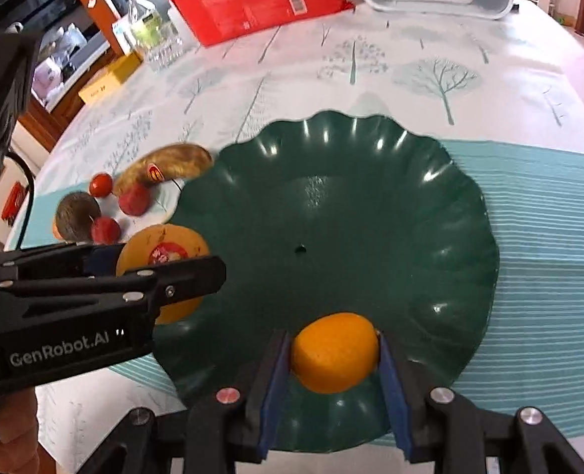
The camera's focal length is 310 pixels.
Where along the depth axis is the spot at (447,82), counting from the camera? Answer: 26.0 centimeters
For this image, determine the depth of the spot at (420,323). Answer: 15.1 centimeters
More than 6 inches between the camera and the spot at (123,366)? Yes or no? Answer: Yes
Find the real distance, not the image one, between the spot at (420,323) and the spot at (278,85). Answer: 31.1 centimeters
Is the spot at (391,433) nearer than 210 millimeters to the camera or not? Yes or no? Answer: Yes
